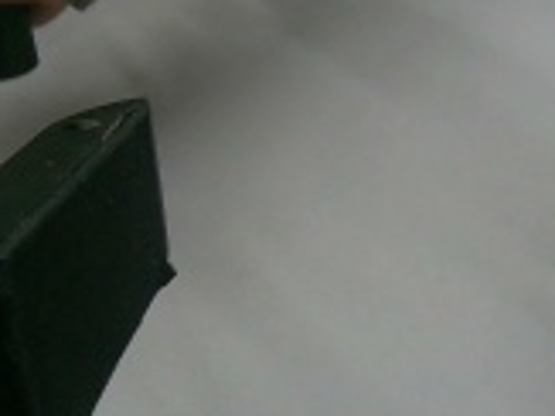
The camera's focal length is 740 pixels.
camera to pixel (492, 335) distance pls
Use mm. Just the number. 173
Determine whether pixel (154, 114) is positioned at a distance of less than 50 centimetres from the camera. Yes.
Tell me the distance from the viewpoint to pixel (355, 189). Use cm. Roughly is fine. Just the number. 22
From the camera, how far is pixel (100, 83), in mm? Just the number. 305
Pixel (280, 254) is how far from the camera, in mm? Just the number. 218
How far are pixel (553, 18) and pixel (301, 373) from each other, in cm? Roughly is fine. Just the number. 12
